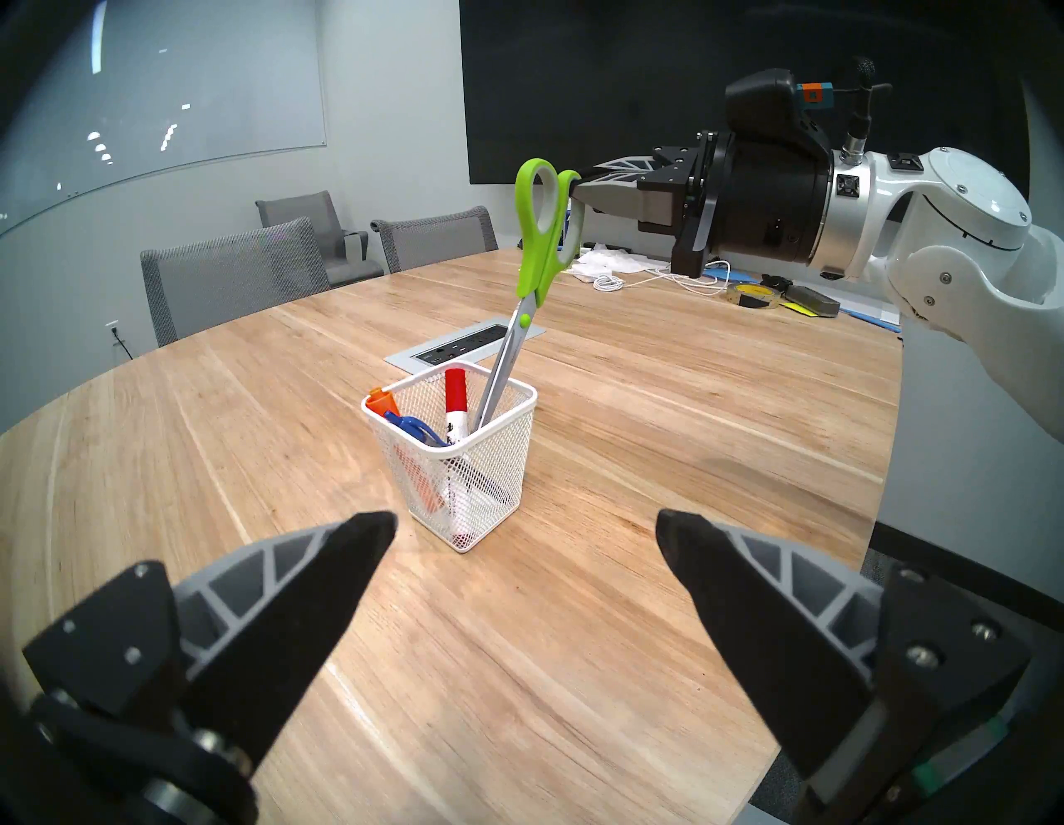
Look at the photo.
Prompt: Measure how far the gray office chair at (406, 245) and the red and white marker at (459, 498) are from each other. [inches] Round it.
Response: 43 inches

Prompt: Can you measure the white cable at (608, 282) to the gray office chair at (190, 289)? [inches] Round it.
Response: 41 inches

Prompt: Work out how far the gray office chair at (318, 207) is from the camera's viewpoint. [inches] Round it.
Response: 89 inches

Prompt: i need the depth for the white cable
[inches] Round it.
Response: 37 inches

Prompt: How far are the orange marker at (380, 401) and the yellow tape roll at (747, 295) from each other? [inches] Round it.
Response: 32 inches

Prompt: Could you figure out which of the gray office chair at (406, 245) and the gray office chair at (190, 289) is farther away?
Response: the gray office chair at (406, 245)

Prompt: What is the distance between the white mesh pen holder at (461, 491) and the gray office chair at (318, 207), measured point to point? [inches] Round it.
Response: 105 inches

